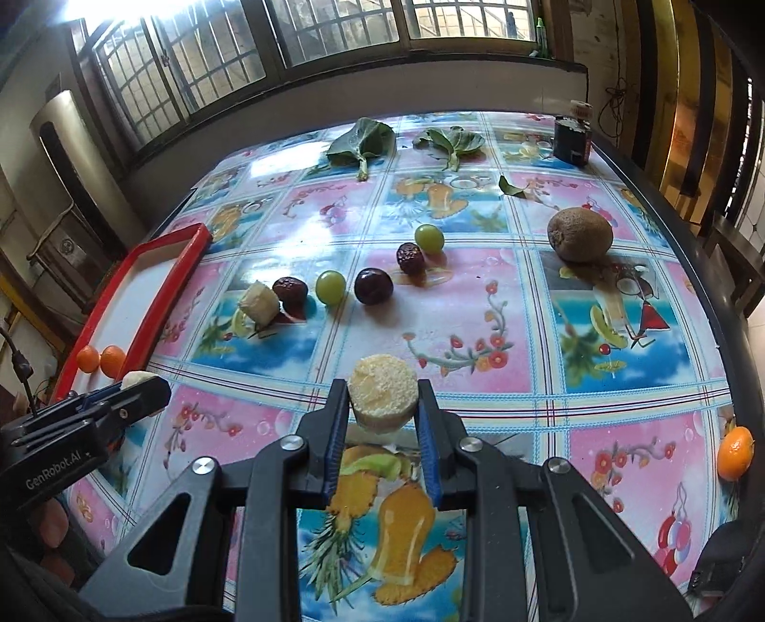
Would a 0.7 inches slot accommodate the dark plum at [373, 285] widthwise? no
How far off is the kiwi at [580, 236] from whoever took this picture, in inches? Round it. 7 inches
Estimate the real-world distance between the dark plum at [373, 285] and the round cut fruit slice at [384, 395]. (Unit: inches) Round it. 4 inches
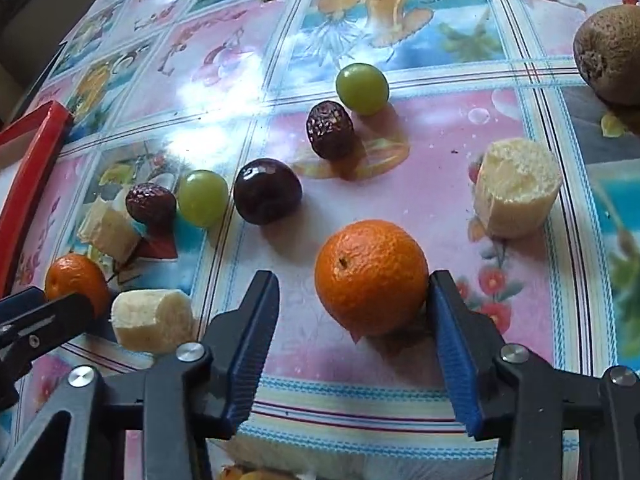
Would a 0.61 inches slot accommodate the orange at [372, 276] widthwise? no
How far off is the grape at [267, 191] from whoever took this picture, in inches? Round it. 6 inches
Estimate the real-world distance between the table at [570, 335] and the grape at [267, 191]. (Unit: inches) Round it. 5 inches
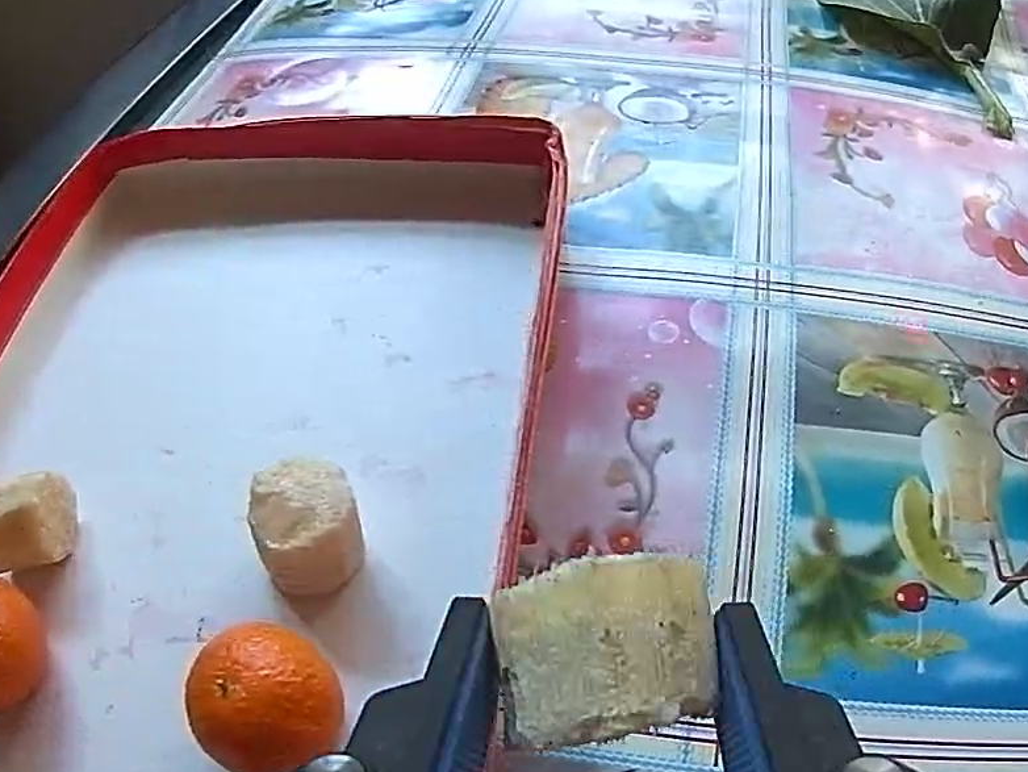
Would a 3 inches slot accommodate the pale yellow fruit chunk at [605, 643] widthwise? yes
How far off is the pale yellow fruit chunk at [605, 643] from whoever took this picture, in inches? Round it. 4 inches
Estimate the real-world distance between the red tray at [538, 366] and the pale yellow fruit chunk at [605, 643]. (Unit: inches) Round it. 5 inches
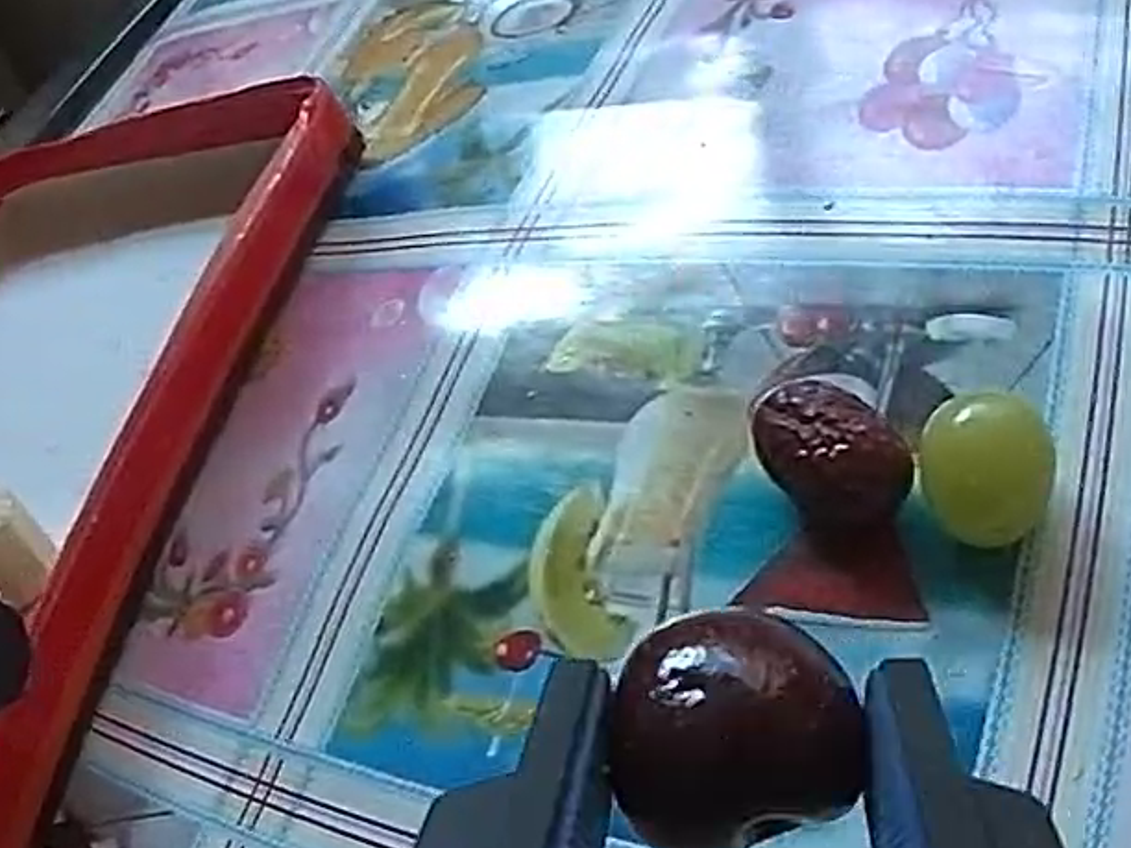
Would a 1.4 inches slot accommodate the green grape at [987, 468] widthwise? yes
How far off is the green grape at [987, 468] from whoever took this picture, in inches? Round it. 7 inches
Estimate the real-world distance between the dark red jujube at [834, 455] and the green grape at [987, 468]. (Unit: inches) Round it. 1 inch
